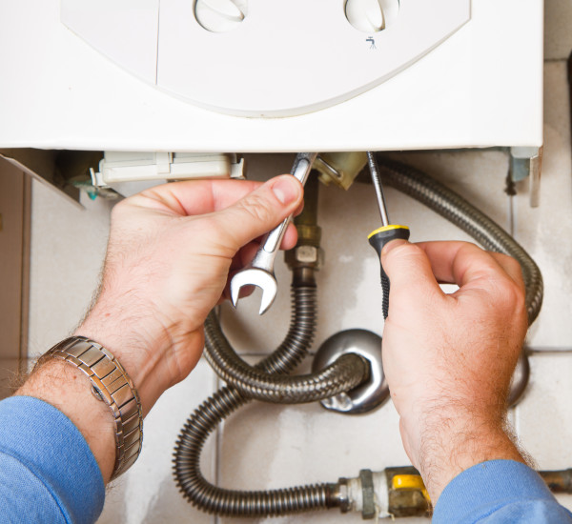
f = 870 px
deeper object, the brass fitting located at (307,237) vs the screwdriver located at (384,230): the brass fitting
camera depth of the point at (456,359): 572 millimeters
the chrome wrench located at (269,248) camera distance: 644 millimeters
